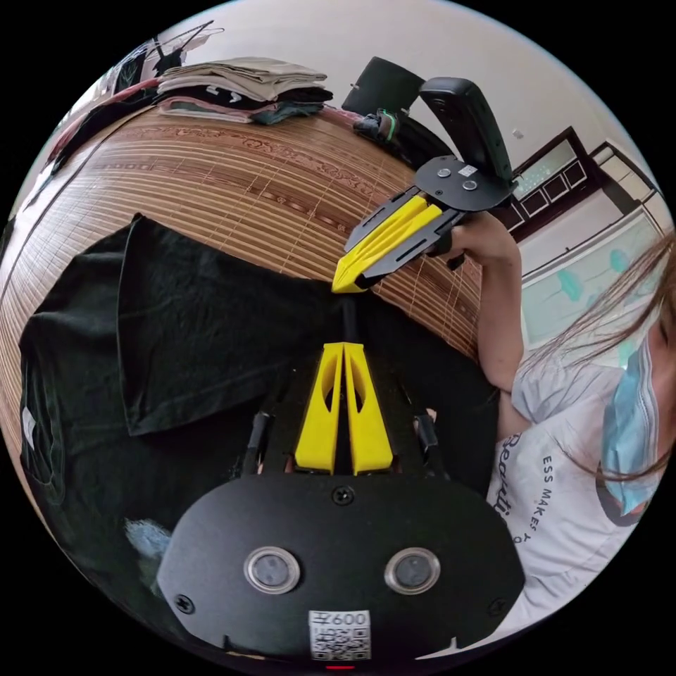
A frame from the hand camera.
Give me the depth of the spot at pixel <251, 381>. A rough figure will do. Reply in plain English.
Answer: Looks like 18 centimetres.
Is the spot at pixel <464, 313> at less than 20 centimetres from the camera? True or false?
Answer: False.
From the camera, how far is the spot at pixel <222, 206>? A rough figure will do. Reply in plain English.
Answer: Around 21 centimetres.
